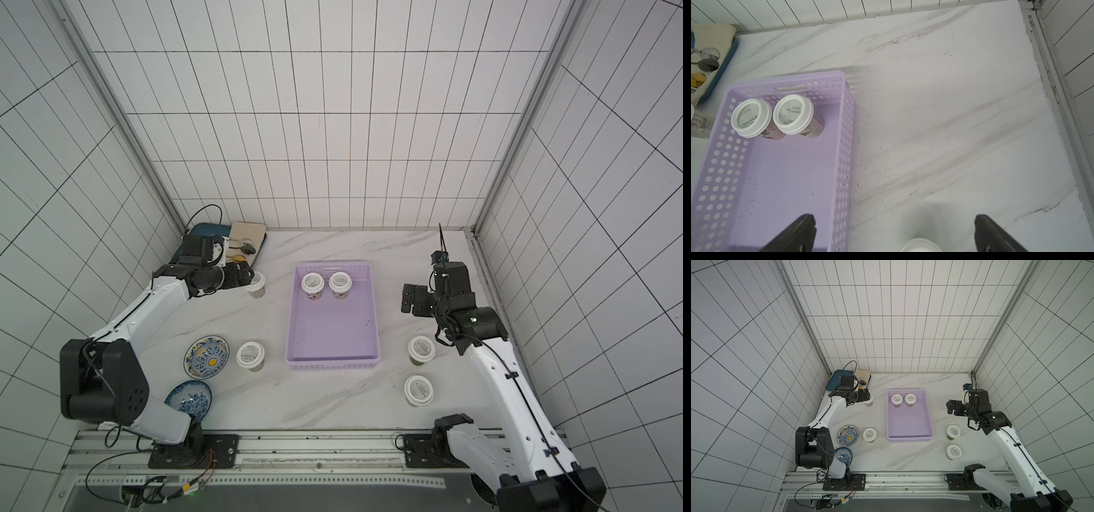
(1) Camera distance of point [772, 219] in cm? Roughly is fine. Leave out the unit.
Solution: 32
(2) I'd like the distance from the camera to point [903, 227]. Answer in cm. Roughly is fine. Leave out the unit.
Solution: 29
(3) Please tell me whether point [790, 142] or point [1055, 204] is farther from the camera.
Solution: point [790, 142]
(4) How far back from the lens is point [1081, 128] in cm? Roughly is fine. Leave out the unit.
Solution: 33
(5) How far off is point [738, 170] from whoever took this picture in cm? Roughly is fine. Leave out the unit.
Solution: 35
(6) Estimate how far from the lens point [856, 166] is. Answer in cm. Roughly is fine. Leave out the unit.
Solution: 33
